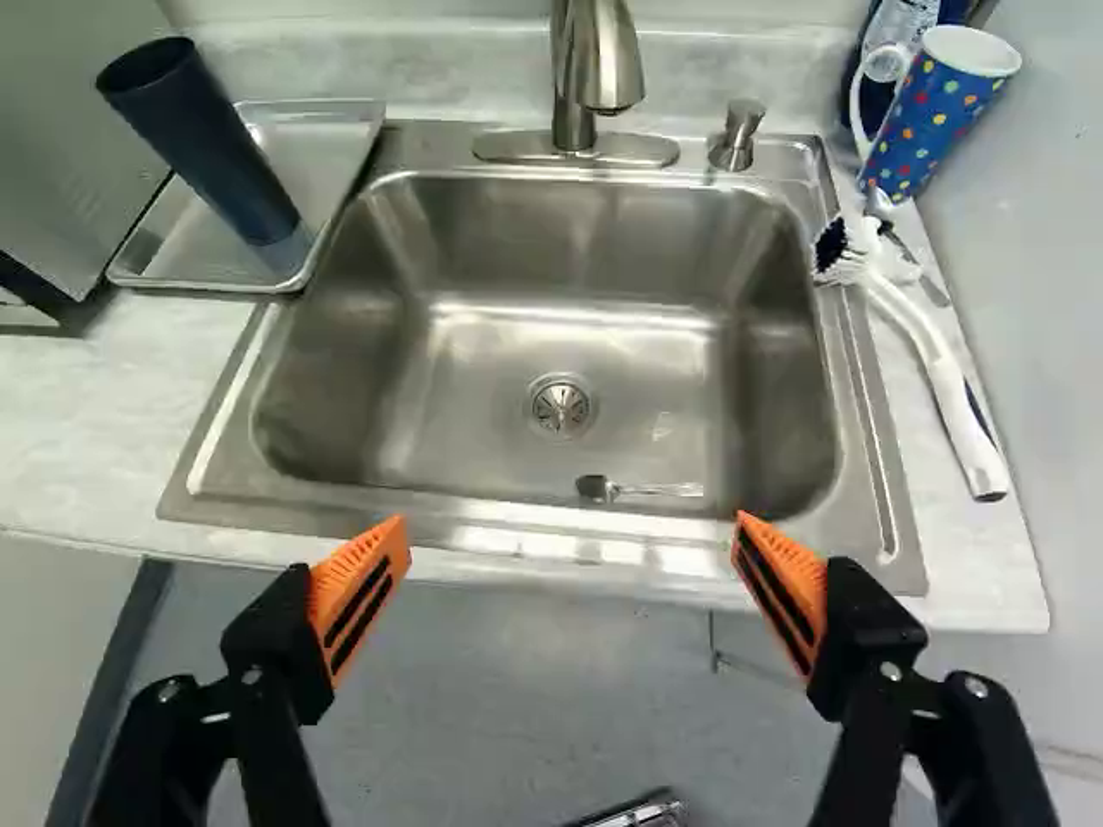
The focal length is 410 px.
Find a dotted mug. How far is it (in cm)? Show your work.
Pixel: (938, 119)
Endpoints: (863, 58), (960, 138)
Apparent span = √((960 - 863)² + (138 - 58)²) = 126 px
Physical span ≈ 12.4 cm
Depth = focal length × physical span / apparent span = 410 × 12.4 / 126 = 40.3 cm
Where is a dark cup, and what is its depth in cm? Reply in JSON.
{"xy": [197, 136], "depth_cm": 35.7}
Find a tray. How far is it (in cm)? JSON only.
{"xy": [152, 252], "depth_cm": 46.5}
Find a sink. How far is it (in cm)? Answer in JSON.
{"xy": [500, 352], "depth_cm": 65.3}
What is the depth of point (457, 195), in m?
0.535
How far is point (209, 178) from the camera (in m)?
0.389
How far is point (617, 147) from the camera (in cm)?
50.5
